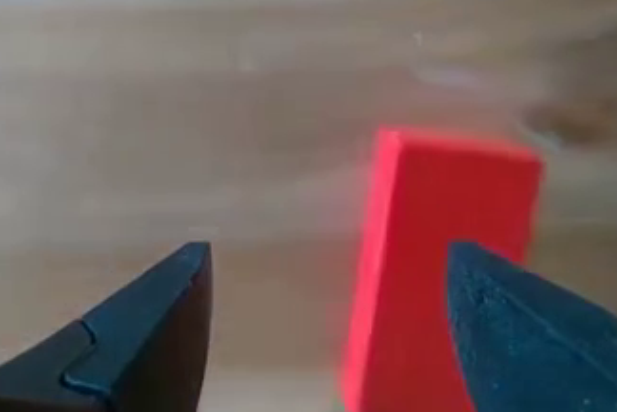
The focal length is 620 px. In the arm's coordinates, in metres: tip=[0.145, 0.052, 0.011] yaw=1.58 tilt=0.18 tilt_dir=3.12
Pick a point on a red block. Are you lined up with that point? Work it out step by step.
Red block: at (452, 184)
Where the gripper would land: (323, 214)
Gap right in the image ~ 0.024 m
Gap up in the image ~ 0.011 m
Image right, in the arm's axes = (cos(yaw), sin(yaw)) = (cos(1.58), sin(1.58)) = (-0.009, 1.000)
Image up, in the arm's axes = (-sin(yaw), cos(yaw)) = (-1.000, -0.009)
Move = gap right * image right + gap up * image up = 0.024 * (-0.009, 1.000) + 0.011 * (-1.000, -0.009) = (-0.011, 0.024) m
Goal = tip + move = (0.145, 0.052) + (-0.011, 0.024) = (0.134, 0.076) m
Length of the move = sqrt((-0.011)**2 + 0.024**2) = 0.026 m
Lined up (within 0.02 m)? 0.026 >= 0.02, so no
